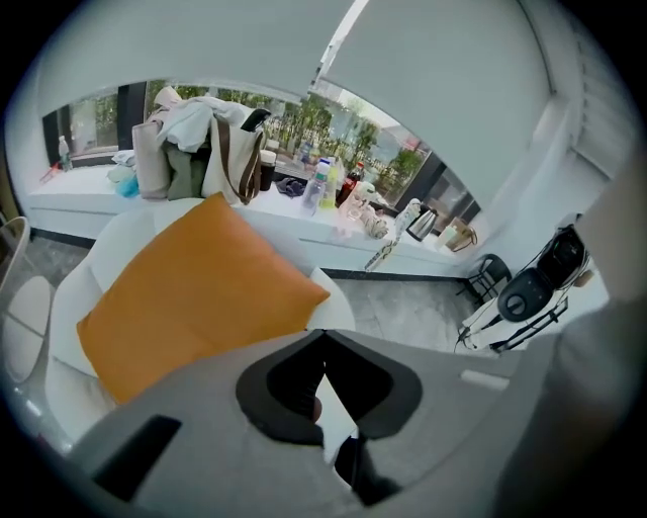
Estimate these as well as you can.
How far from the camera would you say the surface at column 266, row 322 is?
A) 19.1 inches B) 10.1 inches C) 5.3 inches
B
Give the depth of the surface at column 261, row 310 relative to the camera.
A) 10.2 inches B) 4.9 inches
A
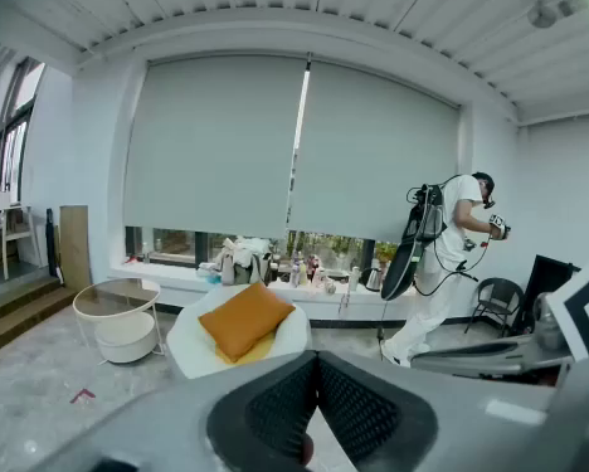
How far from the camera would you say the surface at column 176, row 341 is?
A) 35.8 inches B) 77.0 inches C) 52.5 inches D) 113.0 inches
A
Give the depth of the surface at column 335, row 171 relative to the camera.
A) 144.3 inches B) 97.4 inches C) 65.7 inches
C
